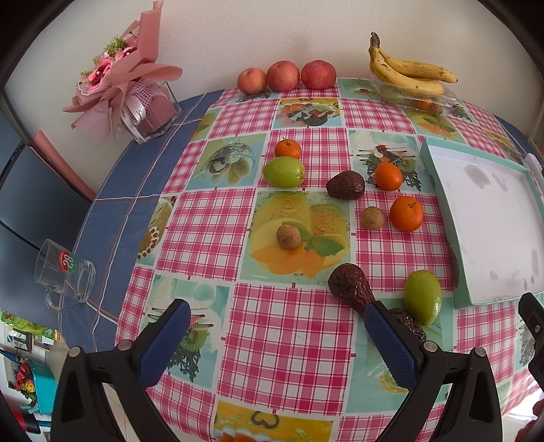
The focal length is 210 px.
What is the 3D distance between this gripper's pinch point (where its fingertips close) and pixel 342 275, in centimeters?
6.8

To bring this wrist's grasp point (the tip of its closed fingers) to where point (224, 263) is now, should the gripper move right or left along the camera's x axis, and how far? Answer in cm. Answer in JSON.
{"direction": "left", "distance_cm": 5.7}

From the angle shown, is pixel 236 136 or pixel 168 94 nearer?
pixel 236 136

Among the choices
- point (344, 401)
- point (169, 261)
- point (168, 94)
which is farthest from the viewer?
point (168, 94)

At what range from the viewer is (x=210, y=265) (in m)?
0.231

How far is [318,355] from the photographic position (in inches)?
6.57

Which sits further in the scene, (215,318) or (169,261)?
(169,261)

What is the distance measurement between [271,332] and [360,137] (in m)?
0.290

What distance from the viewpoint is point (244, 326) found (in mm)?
194

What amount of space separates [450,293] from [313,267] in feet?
0.522

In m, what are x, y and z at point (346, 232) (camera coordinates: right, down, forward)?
(0.076, -0.008, 0.217)

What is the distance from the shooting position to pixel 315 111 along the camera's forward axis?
1.038 feet

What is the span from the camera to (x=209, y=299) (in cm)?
21.4

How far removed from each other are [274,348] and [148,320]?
0.536ft

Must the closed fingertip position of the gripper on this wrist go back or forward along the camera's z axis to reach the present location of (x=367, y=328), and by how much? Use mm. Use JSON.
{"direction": "back", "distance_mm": 31}

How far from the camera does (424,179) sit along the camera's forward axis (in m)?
0.223

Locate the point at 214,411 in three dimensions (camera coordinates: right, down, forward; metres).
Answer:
(-0.063, 0.176, 0.153)

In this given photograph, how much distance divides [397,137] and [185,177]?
349mm

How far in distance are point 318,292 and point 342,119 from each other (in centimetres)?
28.1

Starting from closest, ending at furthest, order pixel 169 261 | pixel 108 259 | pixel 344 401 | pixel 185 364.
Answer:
pixel 344 401
pixel 185 364
pixel 169 261
pixel 108 259

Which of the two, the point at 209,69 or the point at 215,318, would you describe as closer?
the point at 215,318

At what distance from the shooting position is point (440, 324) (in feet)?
0.492

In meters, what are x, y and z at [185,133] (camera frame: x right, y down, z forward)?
(-0.195, -0.229, 0.381)

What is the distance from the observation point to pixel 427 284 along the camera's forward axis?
145mm

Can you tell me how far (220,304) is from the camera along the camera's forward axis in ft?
0.687

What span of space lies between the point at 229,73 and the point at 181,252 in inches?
19.35

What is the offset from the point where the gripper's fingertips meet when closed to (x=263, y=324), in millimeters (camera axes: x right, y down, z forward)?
(-12, 48, 61)
